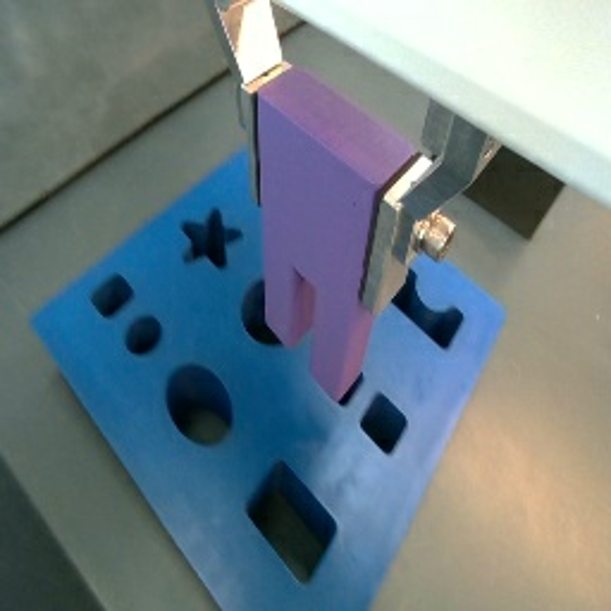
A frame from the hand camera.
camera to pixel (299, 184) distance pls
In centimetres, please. From where the picture was taken, pixel (299, 184) is about 13.3 centimetres away.
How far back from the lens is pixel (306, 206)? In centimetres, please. From the viewpoint of this photo, pixel (306, 206) is 13.6 centimetres away.
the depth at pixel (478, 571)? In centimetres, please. Along the camera's viewing axis, pixel (478, 571) is 23.5 centimetres out.
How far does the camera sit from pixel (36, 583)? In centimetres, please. Seen from the camera, pixel (36, 583) lies at a depth of 18.3 centimetres.
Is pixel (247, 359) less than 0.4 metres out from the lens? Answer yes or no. Yes.
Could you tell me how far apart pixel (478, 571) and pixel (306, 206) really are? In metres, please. The distance from pixel (478, 571) to pixel (306, 206) is 0.214 metres.
